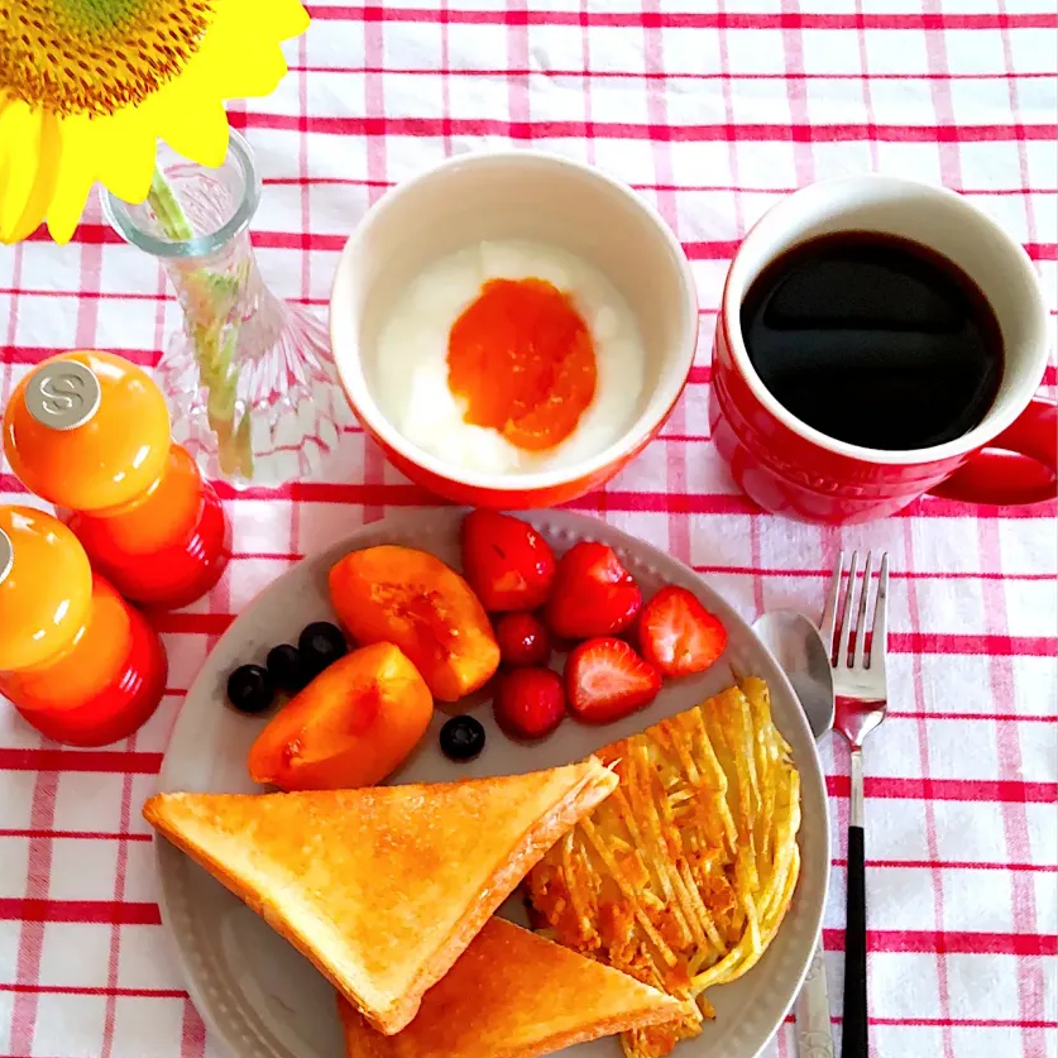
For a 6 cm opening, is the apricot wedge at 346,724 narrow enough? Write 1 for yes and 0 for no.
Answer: 1
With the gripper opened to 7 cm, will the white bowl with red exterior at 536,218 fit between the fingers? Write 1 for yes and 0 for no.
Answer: 0
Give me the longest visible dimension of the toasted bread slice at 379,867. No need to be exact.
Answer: 13 cm
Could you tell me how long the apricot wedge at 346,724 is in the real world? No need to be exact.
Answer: 6 cm
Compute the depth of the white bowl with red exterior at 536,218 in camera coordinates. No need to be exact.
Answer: 65 cm
